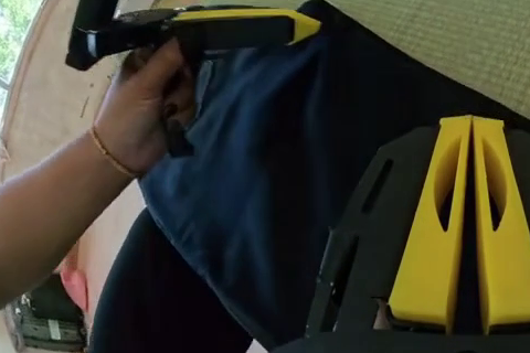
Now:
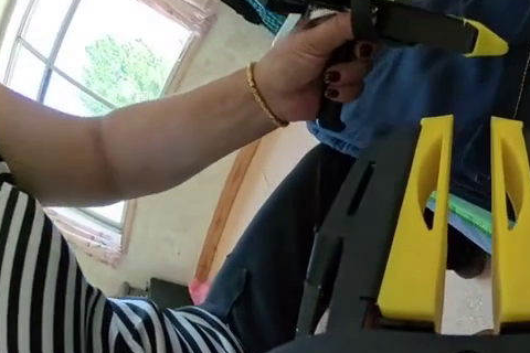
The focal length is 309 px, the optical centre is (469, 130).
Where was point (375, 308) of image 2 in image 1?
on the gripper
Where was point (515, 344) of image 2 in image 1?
on the gripper
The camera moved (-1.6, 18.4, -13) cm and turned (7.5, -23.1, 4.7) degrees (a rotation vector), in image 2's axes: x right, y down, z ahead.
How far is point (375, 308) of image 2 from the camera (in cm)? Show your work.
In image 1: it moves with the camera, so can't triangulate
Estimated depth ≈ 6.1 cm
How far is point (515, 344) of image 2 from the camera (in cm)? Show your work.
In image 1: it moves with the camera, so can't triangulate
Estimated depth ≈ 4.8 cm
